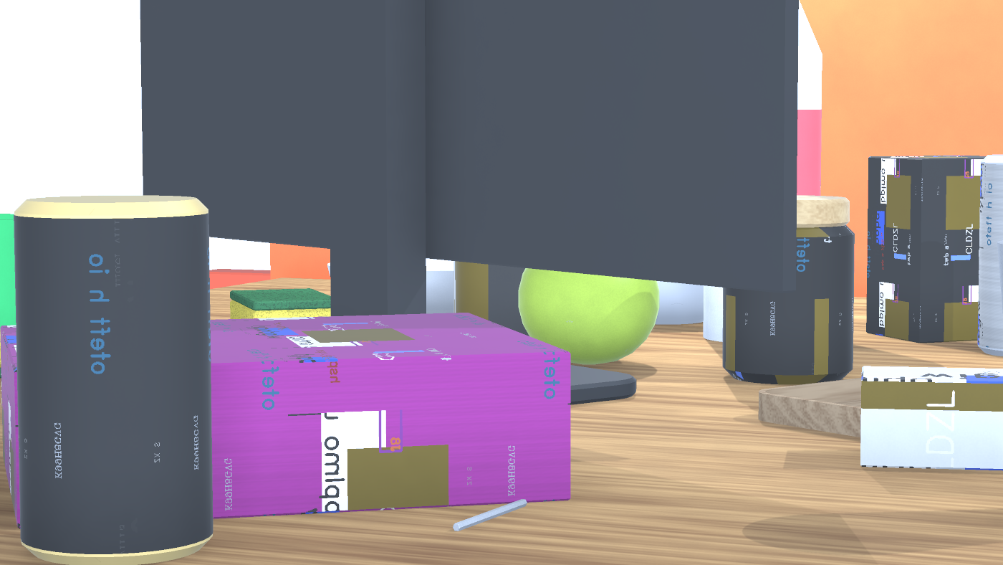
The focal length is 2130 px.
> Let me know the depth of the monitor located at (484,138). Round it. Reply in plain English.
The monitor located at (484,138) is at a depth of 109 centimeters.
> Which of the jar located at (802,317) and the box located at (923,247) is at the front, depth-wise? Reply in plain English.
Checking the jar located at (802,317) against the box located at (923,247), the one with less depth is the jar.
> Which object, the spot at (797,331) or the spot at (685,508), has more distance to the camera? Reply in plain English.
Checking the spot at (797,331) against the spot at (685,508), the farther from the camera turns out to be the spot at (797,331).
